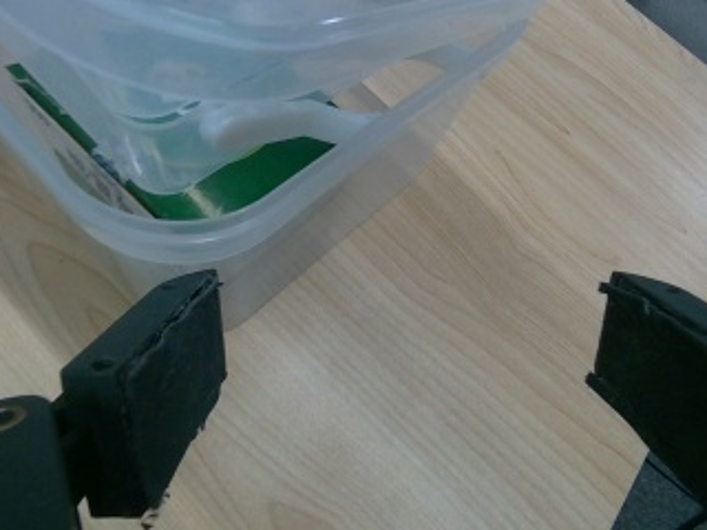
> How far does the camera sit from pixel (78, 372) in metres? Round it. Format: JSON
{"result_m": 0.06}
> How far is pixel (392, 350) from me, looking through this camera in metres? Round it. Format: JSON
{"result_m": 0.22}
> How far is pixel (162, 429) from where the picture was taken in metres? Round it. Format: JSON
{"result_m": 0.07}
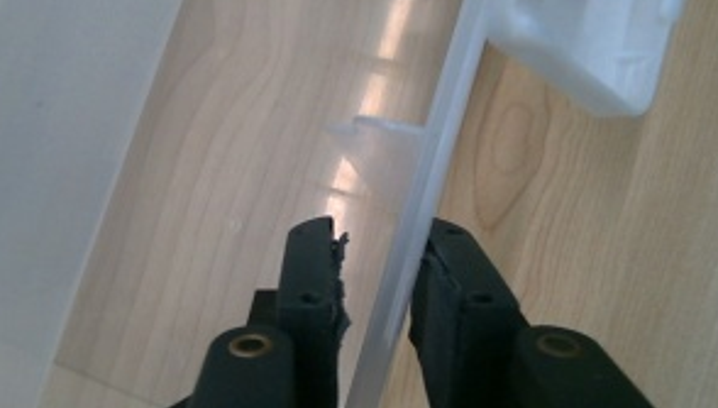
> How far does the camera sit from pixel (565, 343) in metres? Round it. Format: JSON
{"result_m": 0.07}
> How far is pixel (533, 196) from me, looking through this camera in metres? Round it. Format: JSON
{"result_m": 0.18}
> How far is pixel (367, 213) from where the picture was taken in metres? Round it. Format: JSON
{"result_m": 0.19}
